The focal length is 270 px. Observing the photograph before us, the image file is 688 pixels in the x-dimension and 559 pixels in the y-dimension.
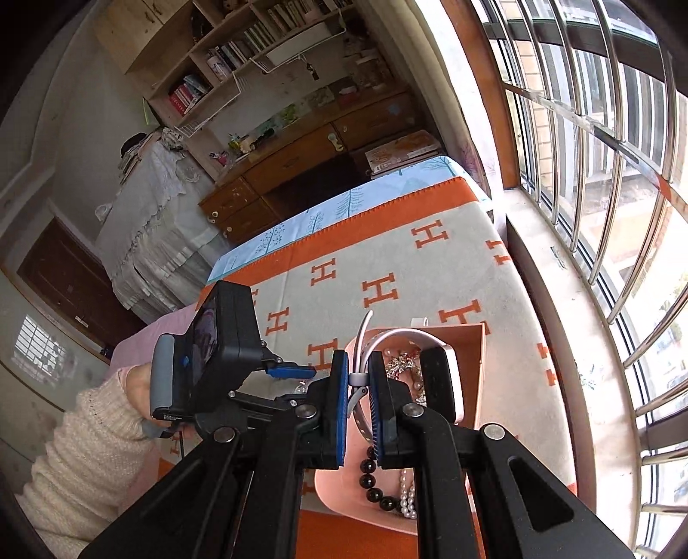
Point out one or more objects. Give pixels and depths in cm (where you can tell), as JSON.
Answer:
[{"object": "tray", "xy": [480, 370]}, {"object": "pink smartwatch", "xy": [447, 379], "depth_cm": 12.2}]

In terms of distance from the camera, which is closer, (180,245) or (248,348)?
(248,348)

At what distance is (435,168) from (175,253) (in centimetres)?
155.8

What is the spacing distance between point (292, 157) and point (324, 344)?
3.320ft

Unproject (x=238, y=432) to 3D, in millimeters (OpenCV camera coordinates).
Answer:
(-37, 42, 68)

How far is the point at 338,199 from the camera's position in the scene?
563mm

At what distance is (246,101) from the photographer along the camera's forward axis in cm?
119.6

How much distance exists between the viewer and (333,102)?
119.8 centimetres

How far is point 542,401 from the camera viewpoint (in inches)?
7.30

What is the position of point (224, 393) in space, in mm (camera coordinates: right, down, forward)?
(-97, 72, 168)

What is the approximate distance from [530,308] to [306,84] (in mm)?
1620

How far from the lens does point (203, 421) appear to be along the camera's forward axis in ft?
0.55

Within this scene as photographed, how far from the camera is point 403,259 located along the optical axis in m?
0.37

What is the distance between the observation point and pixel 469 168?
2.019ft

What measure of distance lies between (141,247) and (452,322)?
1.94 meters

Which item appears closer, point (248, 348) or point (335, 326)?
point (248, 348)

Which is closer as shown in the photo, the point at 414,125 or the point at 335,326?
the point at 335,326

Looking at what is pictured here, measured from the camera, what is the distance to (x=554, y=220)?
24.44 inches
